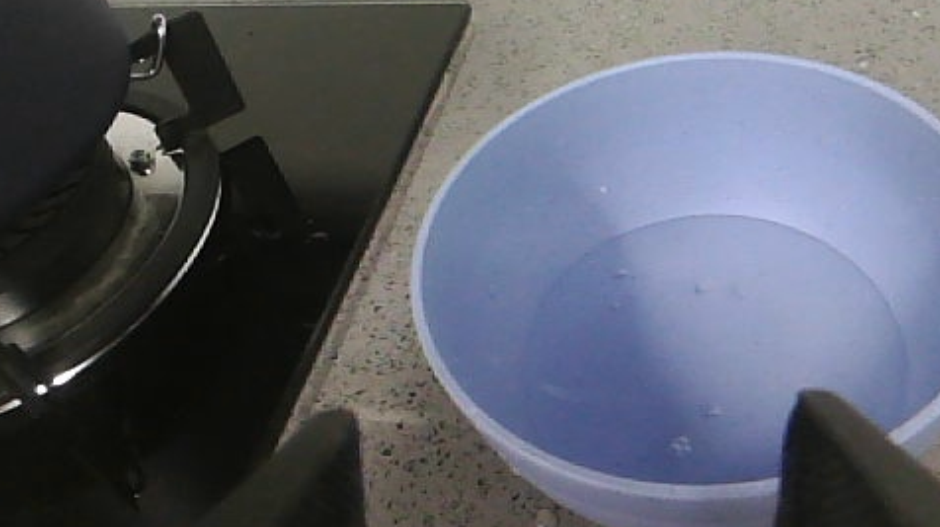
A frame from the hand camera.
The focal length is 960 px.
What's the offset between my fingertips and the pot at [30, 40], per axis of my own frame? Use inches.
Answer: 6.3 inches to the left, 0.6 inches up, 7.5 inches forward
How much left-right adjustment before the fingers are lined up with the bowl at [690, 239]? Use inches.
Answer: 1.6 inches to the right
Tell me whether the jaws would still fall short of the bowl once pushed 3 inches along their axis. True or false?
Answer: true
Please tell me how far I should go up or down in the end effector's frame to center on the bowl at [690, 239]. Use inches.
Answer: 2.0 inches down
